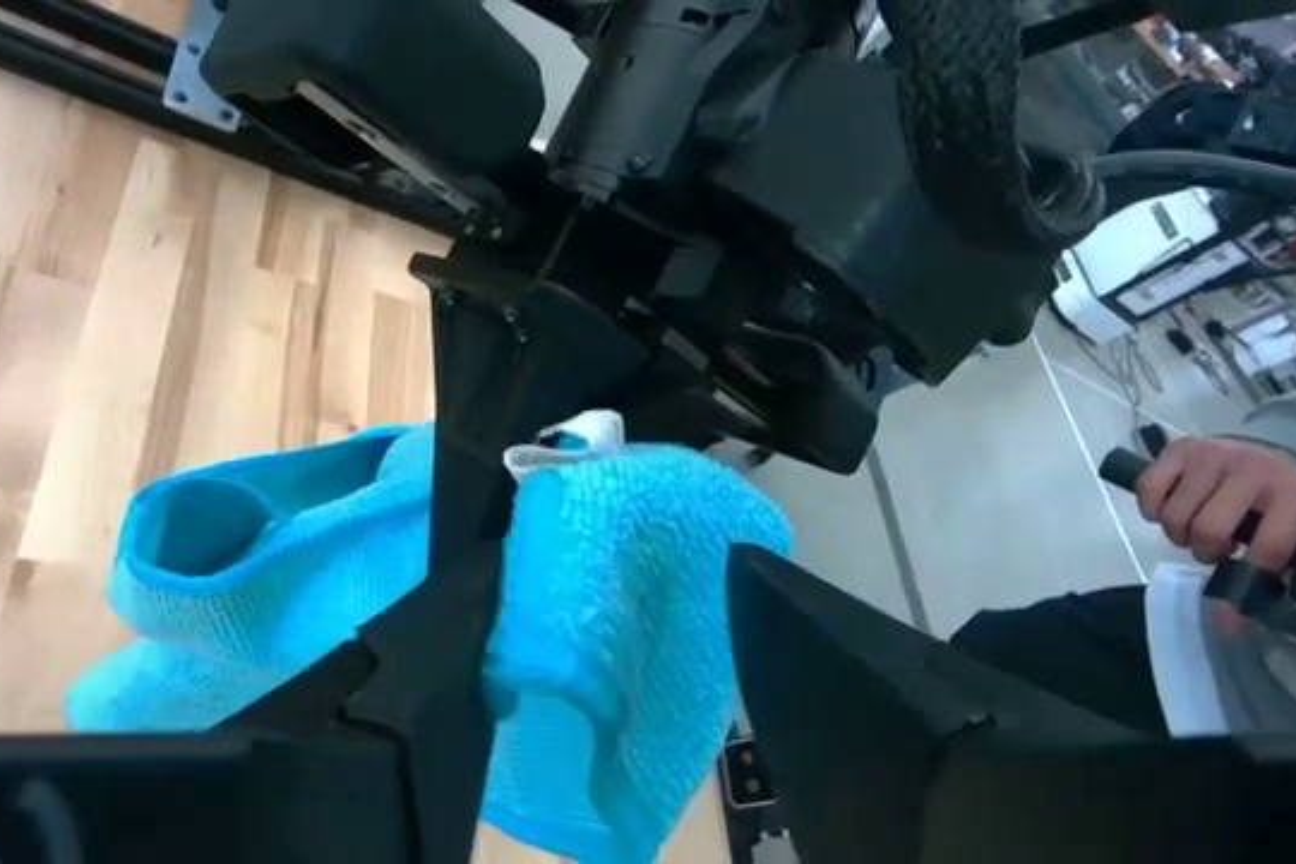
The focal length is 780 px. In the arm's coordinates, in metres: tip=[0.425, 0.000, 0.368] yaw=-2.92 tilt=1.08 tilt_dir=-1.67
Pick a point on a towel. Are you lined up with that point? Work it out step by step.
Towel: at (265, 591)
Where the gripper would land if lowered vertically: (618, 575)
Offset right in the image ≈ -0.031 m
Offset up in the image ≈ 0.030 m (measured in the arm's xy plane; from this camera angle, the point appears below the landing spot)
Image right, in the arm's axes = (cos(yaw), sin(yaw)) = (cos(-2.92), sin(-2.92)) = (-0.976, -0.220)
Image up, in the arm's axes = (-sin(yaw), cos(yaw)) = (0.220, -0.976)
Move = offset right * image right + offset up * image up = -0.031 * (-0.976, -0.220) + 0.030 * (0.220, -0.976) = (0.037, -0.022) m
Target = tip + move = (0.425, 0.000) + (0.037, -0.022) = (0.462, -0.022) m
Length of the move = sqrt(0.037^2 + (-0.022)^2) = 0.043 m
Lined up (within 0.02 m)? 0.043 >= 0.02, so no
